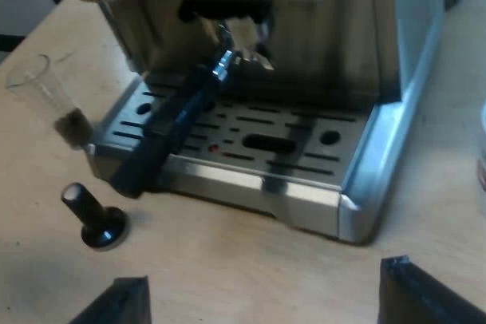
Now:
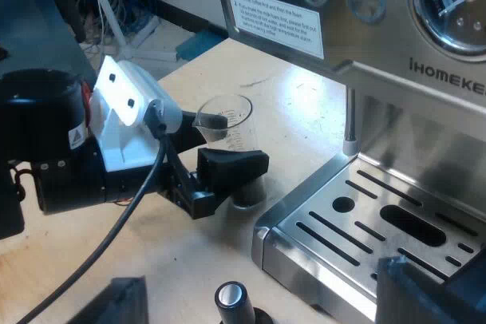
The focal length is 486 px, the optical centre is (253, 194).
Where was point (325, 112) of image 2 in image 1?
hidden
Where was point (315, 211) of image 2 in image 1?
[125, 120]
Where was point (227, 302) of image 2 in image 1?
[71, 197]
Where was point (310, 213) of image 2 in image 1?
[121, 123]
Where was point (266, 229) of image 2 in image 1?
[93, 146]
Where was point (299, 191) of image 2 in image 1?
[111, 112]
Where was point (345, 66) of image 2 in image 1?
out of view
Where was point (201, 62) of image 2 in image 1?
[17, 56]
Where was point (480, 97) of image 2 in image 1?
out of view
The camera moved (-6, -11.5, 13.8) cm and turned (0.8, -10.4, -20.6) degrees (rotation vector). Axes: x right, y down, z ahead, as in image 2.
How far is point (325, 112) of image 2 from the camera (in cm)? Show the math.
Match in image 1: hidden, so can't triangulate
Depth by eye ≈ 59.6 cm
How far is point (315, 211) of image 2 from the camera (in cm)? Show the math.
Match in image 1: (125, 120)
Lens distortion: small
Corrected for the turn = (125, 120) rotated by (-0.8, 10.4, 20.6) degrees = (246, 105)
Parallax in y = 105 - 211 = -106 px
Pixels from centre = 105 - 194 = -89 px
Depth = (focal length * move down - pixels from centre * move ahead) / parallax = (486 * (-11.5) - (-89) * 13.8) / (-106) = (-5589 - (-1228.2)) / (-106) = -4360.8 / (-106) = 41.1 cm
